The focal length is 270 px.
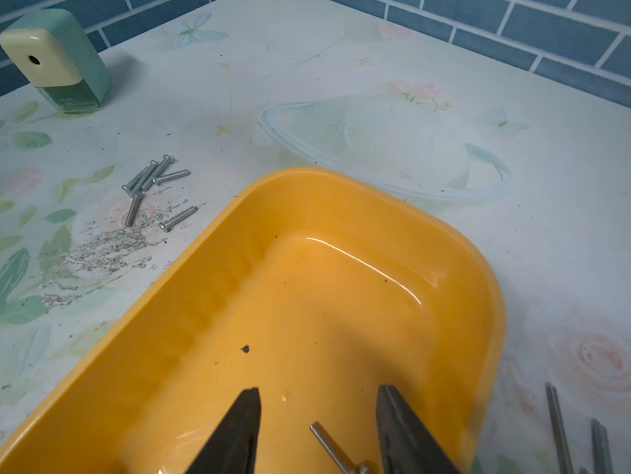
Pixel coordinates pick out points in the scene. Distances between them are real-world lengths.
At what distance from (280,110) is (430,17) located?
1.016 feet

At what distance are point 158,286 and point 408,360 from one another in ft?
0.542

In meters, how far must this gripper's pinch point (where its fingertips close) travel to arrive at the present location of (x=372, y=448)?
0.099

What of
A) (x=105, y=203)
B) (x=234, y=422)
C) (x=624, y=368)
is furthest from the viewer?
(x=105, y=203)

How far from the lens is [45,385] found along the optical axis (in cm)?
17.8

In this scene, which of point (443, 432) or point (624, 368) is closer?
point (443, 432)

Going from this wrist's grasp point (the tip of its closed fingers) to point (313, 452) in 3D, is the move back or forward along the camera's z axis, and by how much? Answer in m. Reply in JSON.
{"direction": "forward", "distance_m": 0.063}

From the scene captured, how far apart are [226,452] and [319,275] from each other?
15.7 cm

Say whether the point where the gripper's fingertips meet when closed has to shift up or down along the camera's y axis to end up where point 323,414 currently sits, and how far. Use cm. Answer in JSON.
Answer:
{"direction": "down", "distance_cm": 5.2}

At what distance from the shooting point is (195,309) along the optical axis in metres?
0.172

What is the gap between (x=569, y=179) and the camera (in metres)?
0.272

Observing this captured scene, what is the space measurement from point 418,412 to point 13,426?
263mm

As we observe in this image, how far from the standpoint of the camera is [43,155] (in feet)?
0.976

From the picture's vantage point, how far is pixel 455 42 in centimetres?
43.6

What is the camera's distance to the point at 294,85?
0.362 meters

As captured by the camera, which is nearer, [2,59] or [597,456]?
[597,456]

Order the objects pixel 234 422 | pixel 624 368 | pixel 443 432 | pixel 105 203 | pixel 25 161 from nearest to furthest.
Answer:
pixel 234 422 → pixel 443 432 → pixel 624 368 → pixel 105 203 → pixel 25 161

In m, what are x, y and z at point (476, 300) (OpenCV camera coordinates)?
(0.095, 0.035, 0.158)

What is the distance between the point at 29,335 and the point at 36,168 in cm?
18.8

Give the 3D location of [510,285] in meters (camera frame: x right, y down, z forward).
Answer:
(0.155, 0.036, 0.213)

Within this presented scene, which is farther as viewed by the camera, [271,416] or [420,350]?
[420,350]

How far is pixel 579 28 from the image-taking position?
340 millimetres

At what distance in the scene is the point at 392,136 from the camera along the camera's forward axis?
0.307 m

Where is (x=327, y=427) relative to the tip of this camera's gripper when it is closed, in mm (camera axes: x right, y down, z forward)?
(8, 58, 70)

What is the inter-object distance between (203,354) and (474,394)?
166 mm

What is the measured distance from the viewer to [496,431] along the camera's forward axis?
6.44 inches

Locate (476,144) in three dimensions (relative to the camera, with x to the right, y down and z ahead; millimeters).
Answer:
(176, -94, 298)
